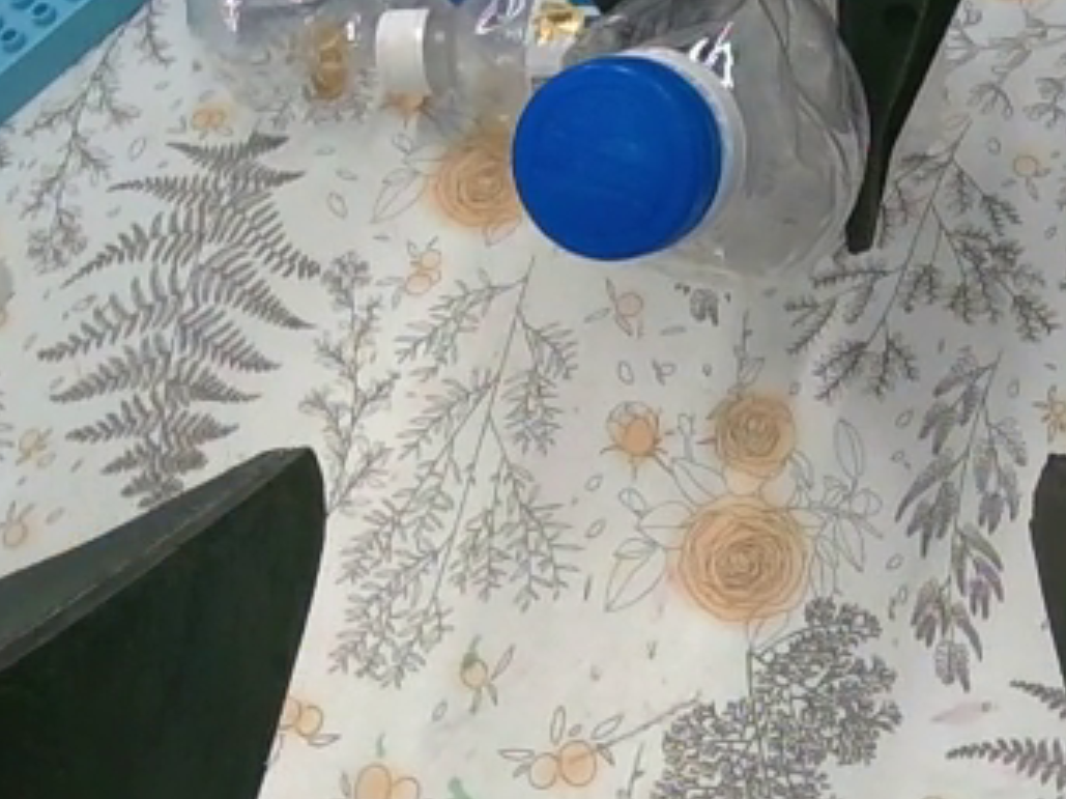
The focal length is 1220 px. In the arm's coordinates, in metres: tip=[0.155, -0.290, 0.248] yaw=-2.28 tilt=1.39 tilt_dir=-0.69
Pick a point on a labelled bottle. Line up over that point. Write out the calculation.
Labelled bottle: pixel (284, 1)
Going straight down, the gripper lands at: (762, 790)
Gap right in the picture ≈ -0.157 m
Gap up in the picture ≈ 0.251 m
Picture right, in the arm's axes = (cos(yaw), sin(yaw)) = (cos(-2.28), sin(-2.28)) = (-0.651, -0.759)
Picture up, in the arm's axes = (-sin(yaw), cos(yaw)) = (0.759, -0.651)
Move = gap right · picture right + gap up · picture up = -0.157 · (-0.651, -0.759) + 0.251 · (0.759, -0.651) = (0.293, -0.044) m
Goal = tip + move = (0.155, -0.290) + (0.293, -0.044) = (0.448, -0.334) m
Length of the move = √(0.293² + (-0.044)²) = 0.296 m
Lined up to begin with (within 0.02 m)? 0.296 ≥ 0.02, so no
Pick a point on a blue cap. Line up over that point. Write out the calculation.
Blue cap: pixel (613, 138)
Going straight down, the gripper lands at: (762, 790)
Gap right in the picture ≈ -0.009 m
Gap up in the picture ≈ 0.052 m
Picture right, in the arm's axes = (cos(yaw), sin(yaw)) = (cos(-2.28), sin(-2.28)) = (-0.651, -0.759)
Picture up, in the arm's axes = (-sin(yaw), cos(yaw)) = (0.759, -0.651)
Move = gap right · picture right + gap up · picture up = -0.009 · (-0.651, -0.759) + 0.052 · (0.759, -0.651) = (0.045, -0.027) m
Goal = tip + move = (0.155, -0.290) + (0.045, -0.027) = (0.200, -0.317) m
Length of the move = √(0.045² + (-0.027)²) = 0.052 m
Lined up to begin with (within 0.02 m)? 0.052 ≥ 0.02, so no
